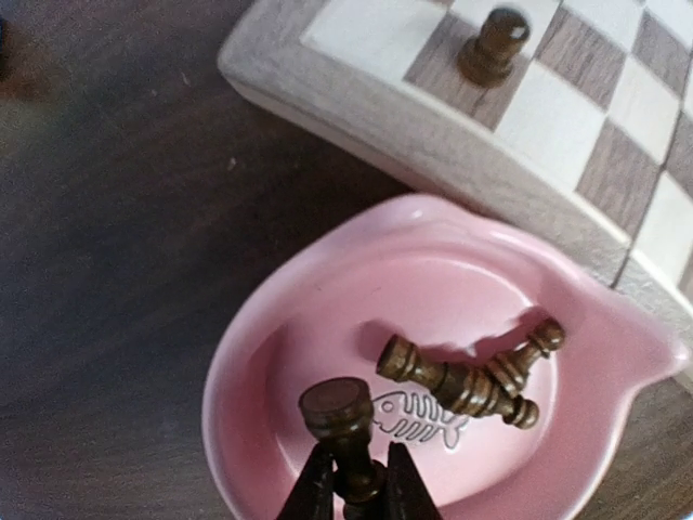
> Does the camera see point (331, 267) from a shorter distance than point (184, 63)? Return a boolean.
true
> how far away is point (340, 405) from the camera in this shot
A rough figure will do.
79 millimetres
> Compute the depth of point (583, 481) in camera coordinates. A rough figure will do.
91 millimetres
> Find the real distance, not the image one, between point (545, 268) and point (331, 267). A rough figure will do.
53 millimetres
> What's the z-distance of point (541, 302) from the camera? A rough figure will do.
106 millimetres
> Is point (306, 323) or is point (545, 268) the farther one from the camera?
point (306, 323)
